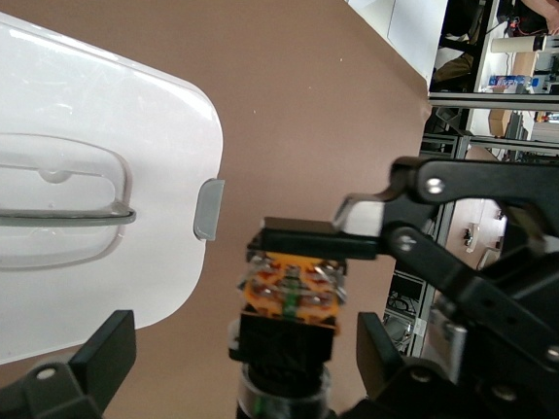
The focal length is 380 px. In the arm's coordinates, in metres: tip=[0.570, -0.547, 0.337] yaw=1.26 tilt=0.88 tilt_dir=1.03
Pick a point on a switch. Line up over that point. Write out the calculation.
Switch: pixel (286, 312)
Going straight down, the gripper lands at: (61, 232)
Offset right in the image ~ 0.017 m
Offset up in the image ~ 0.005 m (measured parallel to the ground, though from here the point appears below the landing spot)
Image right, in the arm's axes = (cos(yaw), sin(yaw)) = (cos(1.26), sin(1.26)) = (0.306, 0.952)
Image up, in the arm's axes = (-sin(yaw), cos(yaw)) = (-0.952, 0.306)
Move = offset right * image right + offset up * image up = 0.017 * (0.306, 0.952) + 0.005 * (-0.952, 0.306) = (0.000, 0.018) m
New position = tip + move = (0.570, -0.547) + (0.000, 0.018) = (0.570, -0.529) m
Distance to move = sqrt(0.000**2 + 0.018**2) = 0.018 m
Lined up to begin with (within 0.02 m)? 0.018 < 0.02, so yes
